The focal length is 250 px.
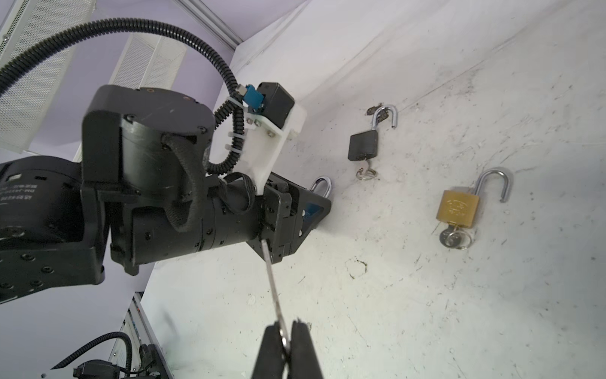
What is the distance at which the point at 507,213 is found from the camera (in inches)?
7.81

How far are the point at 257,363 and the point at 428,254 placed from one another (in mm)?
191

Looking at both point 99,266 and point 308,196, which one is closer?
point 99,266

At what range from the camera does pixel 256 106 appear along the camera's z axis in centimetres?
20.8

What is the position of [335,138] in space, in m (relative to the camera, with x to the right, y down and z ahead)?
(0.042, -0.063, 0.339)

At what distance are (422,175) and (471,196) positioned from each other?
4.6 cm

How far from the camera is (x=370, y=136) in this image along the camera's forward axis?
11.45 inches

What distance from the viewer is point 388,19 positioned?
34.9 cm

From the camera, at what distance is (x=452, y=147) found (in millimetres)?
239

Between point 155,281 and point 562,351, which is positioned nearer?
point 562,351

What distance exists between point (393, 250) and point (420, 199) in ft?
0.167

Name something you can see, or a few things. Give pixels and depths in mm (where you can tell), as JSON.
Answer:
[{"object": "brass padlock", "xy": [459, 208], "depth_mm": 211}, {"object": "black padlock", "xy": [363, 144], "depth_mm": 292}, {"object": "blue padlock", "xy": [313, 209]}, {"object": "silver key", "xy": [273, 282]}]

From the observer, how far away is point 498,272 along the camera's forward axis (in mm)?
189

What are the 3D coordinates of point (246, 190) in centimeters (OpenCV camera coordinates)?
(-5.2, 0.1, 22.5)

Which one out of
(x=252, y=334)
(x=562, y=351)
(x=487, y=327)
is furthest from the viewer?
(x=252, y=334)

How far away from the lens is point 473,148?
228 millimetres

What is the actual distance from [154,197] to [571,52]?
315 millimetres

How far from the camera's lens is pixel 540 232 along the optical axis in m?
0.183
